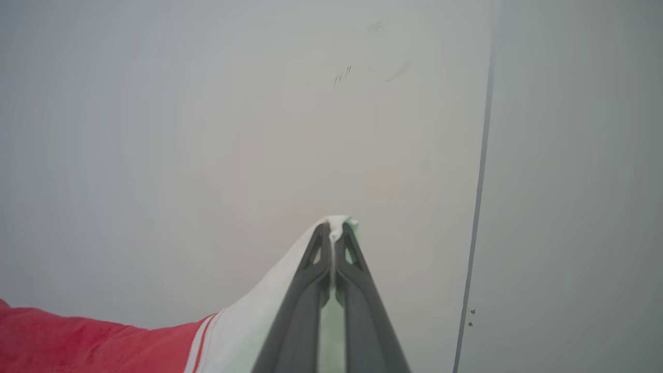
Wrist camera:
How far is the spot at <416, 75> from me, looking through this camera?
43.3 centimeters
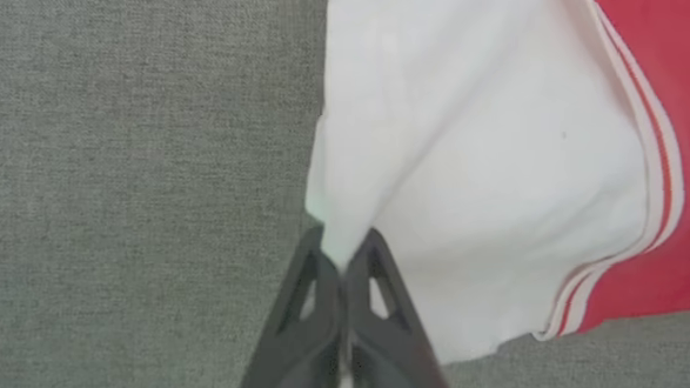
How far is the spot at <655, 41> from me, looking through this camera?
18.0 centimeters
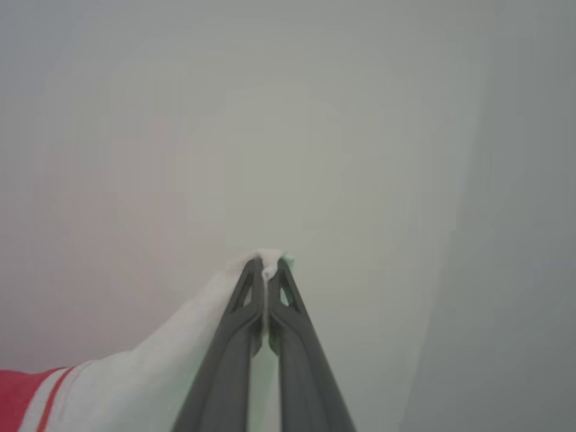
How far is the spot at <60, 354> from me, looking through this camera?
27.2 centimeters
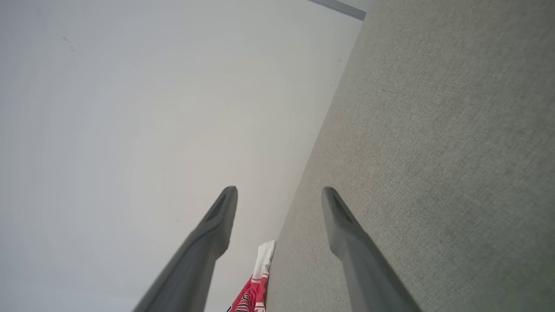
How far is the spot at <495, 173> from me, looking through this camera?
12.1 centimeters
